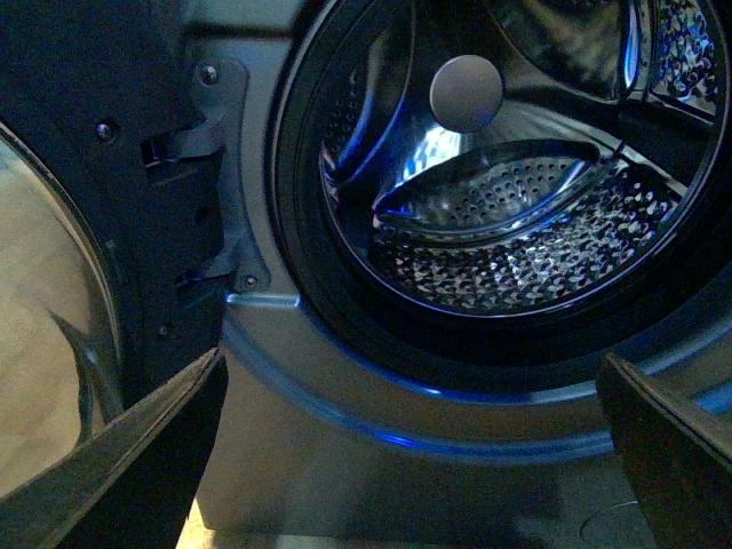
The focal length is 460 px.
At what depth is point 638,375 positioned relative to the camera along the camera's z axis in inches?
3.46

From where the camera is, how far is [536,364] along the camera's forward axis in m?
0.412

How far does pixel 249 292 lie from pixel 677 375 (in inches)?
14.44

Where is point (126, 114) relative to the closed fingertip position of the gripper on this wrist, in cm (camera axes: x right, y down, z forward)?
(-12.5, -9.8, 11.5)

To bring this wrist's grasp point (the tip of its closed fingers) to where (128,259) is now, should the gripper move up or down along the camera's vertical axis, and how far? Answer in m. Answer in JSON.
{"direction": "up", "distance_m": 0.030}

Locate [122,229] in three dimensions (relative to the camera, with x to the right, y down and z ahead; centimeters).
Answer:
(-12.4, -2.6, 23.1)

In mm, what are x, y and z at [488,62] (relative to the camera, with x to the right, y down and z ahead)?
(172, -305, 631)

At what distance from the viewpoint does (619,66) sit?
644 mm

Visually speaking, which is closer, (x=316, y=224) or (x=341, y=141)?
(x=316, y=224)

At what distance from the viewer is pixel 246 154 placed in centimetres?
29.5

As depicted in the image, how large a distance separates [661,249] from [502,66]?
0.376 m

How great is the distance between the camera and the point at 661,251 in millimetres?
402

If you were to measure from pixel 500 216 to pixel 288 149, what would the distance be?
568mm

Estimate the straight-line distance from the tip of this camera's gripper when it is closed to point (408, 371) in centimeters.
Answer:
30.7

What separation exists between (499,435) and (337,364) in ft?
0.570

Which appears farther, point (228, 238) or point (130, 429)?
point (228, 238)

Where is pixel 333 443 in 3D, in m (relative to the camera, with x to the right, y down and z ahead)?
(-0.031, 0.157, 0.442)

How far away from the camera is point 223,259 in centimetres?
32.0

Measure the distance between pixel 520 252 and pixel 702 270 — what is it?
0.364m

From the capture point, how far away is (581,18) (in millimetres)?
609

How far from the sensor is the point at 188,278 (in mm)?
306

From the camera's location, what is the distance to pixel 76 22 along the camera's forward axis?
0.615ft

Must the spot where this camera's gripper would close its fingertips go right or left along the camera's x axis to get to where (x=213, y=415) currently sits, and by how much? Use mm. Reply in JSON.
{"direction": "left", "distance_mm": 41}

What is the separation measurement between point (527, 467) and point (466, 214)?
44.8 cm

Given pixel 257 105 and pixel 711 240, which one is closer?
pixel 257 105

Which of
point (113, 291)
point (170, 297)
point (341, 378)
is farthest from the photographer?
point (341, 378)

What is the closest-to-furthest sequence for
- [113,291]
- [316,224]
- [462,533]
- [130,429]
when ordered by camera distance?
[130,429], [113,291], [316,224], [462,533]
